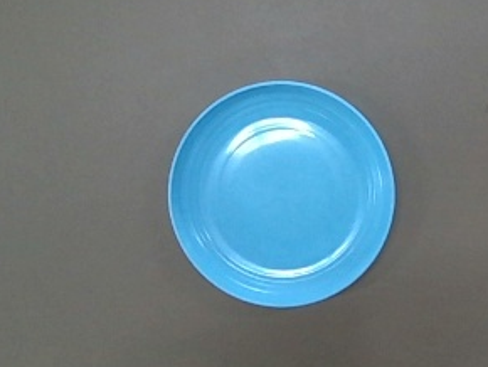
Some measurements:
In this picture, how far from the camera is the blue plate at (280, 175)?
58.5 cm

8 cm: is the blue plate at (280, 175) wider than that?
yes

